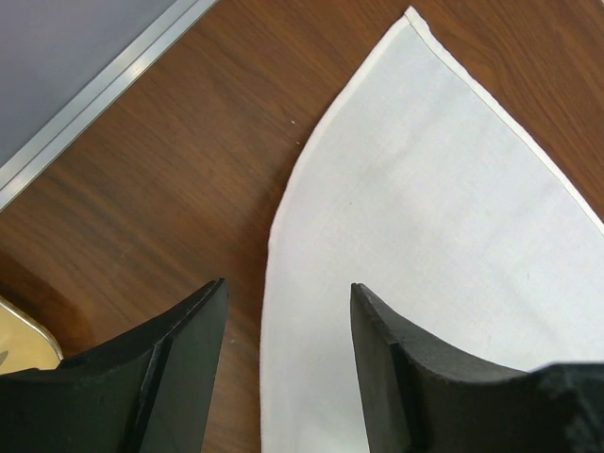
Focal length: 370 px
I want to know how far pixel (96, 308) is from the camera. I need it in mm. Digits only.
272
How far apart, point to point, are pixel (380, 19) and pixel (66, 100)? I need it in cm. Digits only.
25.1
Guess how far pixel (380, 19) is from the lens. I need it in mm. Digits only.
308
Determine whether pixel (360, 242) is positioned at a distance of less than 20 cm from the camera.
No.
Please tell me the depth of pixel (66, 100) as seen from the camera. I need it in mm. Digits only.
251
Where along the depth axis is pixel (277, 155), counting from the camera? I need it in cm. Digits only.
29.7
